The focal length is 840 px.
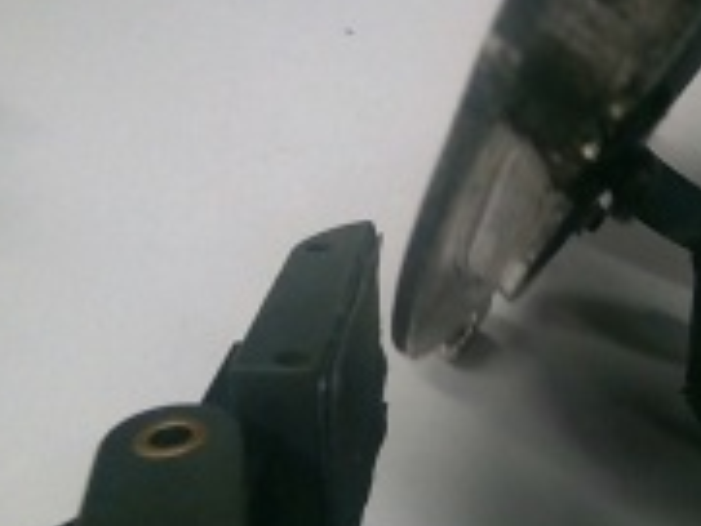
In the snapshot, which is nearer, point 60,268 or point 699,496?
point 699,496

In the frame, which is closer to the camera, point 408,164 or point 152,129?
point 408,164

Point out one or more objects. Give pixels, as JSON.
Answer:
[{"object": "mirror", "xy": [617, 25]}]

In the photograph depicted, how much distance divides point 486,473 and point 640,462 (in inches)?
0.95

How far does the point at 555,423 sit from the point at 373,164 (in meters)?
0.073

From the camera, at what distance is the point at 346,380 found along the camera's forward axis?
7.9cm

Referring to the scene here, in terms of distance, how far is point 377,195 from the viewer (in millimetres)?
175

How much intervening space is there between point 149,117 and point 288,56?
37 millimetres

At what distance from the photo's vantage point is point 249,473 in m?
0.074

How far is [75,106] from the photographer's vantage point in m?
0.219

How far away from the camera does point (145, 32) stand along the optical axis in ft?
0.765

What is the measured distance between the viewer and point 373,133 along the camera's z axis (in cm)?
18.8

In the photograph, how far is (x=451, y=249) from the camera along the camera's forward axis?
0.096 m

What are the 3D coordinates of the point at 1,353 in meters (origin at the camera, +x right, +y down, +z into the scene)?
(-0.065, 0.017, 0.170)

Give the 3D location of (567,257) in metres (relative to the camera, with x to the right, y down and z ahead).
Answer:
(0.041, -0.001, 0.154)

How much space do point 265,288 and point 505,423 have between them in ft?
0.182

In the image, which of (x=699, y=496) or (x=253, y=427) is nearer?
(x=253, y=427)

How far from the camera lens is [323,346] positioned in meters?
0.077
